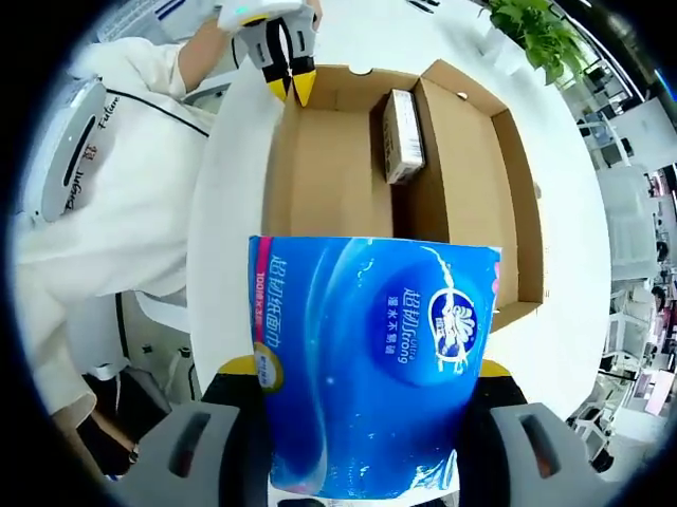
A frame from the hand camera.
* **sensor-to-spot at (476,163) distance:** 224 mm
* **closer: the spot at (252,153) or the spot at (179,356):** The spot at (252,153)
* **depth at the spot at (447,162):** 200 mm
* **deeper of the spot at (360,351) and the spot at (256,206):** The spot at (256,206)
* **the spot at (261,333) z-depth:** 65 mm
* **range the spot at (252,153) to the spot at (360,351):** 300 mm
